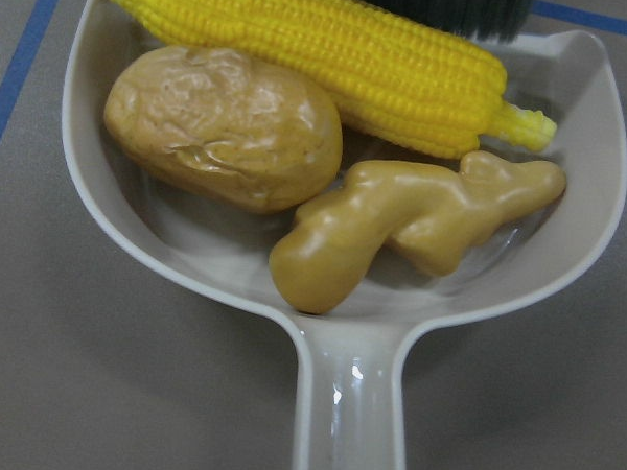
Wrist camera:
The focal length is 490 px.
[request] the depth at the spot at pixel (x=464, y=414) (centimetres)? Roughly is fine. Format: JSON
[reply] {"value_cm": 20}
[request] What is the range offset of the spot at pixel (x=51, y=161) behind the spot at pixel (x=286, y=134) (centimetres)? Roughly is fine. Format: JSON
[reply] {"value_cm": 5}
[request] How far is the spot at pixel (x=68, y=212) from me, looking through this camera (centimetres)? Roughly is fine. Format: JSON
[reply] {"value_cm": 22}
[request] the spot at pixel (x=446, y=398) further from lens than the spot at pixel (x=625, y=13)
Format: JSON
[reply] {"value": false}
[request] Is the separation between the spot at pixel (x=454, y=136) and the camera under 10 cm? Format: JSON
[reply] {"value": false}
